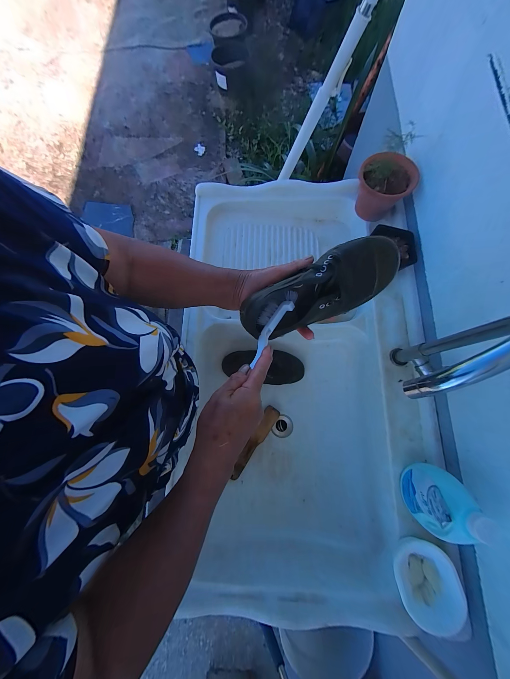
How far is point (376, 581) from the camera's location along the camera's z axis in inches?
18.48

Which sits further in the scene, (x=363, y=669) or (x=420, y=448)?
(x=363, y=669)

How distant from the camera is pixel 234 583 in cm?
45.4

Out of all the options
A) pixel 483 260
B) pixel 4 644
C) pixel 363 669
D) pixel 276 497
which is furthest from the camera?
pixel 363 669

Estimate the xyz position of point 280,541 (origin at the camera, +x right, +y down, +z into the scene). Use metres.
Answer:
(0.061, 0.490, 0.554)

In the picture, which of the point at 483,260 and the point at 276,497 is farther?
the point at 276,497

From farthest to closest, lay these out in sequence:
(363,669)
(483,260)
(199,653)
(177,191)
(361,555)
(177,191)
(199,653)
(363,669)
(361,555)
(483,260)

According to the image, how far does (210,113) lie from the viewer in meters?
1.870

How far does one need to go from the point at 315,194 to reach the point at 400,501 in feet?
2.586

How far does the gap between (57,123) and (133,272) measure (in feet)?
8.654

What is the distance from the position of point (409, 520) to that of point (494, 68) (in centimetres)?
80.8

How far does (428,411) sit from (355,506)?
31.2 cm

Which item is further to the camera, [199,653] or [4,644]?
[199,653]

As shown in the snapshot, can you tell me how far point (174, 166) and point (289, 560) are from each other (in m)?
2.291

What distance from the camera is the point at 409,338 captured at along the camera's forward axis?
1.808 feet

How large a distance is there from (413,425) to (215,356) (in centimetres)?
52.8

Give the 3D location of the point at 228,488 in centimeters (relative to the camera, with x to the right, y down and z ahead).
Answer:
(-7.4, 41.3, 63.2)

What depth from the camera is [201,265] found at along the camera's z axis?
36.2 centimetres

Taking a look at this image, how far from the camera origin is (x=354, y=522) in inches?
22.54

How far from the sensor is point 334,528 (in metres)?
0.571

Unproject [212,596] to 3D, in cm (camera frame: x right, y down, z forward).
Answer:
(-8.1, 49.5, 44.0)

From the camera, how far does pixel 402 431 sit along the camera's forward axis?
1.669ft

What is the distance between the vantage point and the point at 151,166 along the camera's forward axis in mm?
1747
